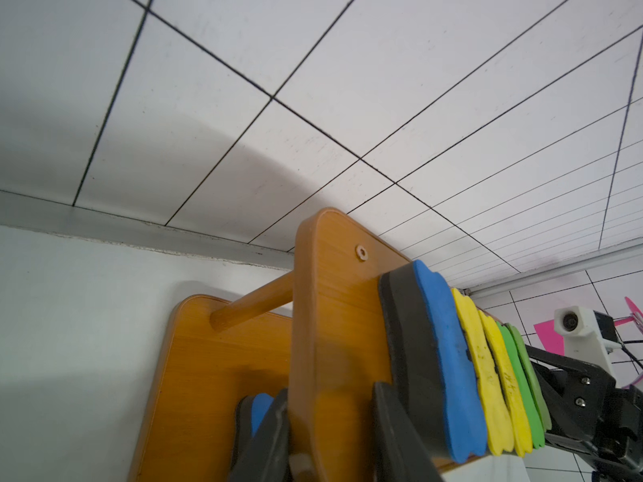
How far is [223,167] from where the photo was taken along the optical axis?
0.610ft

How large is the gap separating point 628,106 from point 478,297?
2.216ft

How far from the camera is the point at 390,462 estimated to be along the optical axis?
0.065 metres

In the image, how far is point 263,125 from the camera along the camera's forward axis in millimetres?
163

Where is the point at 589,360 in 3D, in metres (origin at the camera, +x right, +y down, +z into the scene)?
(0.250, 0.105, 0.246)

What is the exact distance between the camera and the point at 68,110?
0.134 metres

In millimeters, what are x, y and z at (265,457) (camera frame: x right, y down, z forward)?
(-13, 48, 65)

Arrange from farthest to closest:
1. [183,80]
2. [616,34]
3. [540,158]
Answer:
[540,158] > [616,34] > [183,80]

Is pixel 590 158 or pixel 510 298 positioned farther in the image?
pixel 510 298

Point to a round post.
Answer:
[254, 306]

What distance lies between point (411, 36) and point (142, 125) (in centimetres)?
14.7

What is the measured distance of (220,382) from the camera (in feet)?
0.625

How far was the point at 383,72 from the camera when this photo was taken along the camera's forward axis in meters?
0.148

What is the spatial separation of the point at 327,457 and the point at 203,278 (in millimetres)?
190

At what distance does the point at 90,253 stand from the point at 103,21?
0.425 ft

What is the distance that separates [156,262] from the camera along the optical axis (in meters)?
0.206

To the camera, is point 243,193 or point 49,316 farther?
point 243,193

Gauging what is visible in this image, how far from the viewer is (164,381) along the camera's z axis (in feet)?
0.549
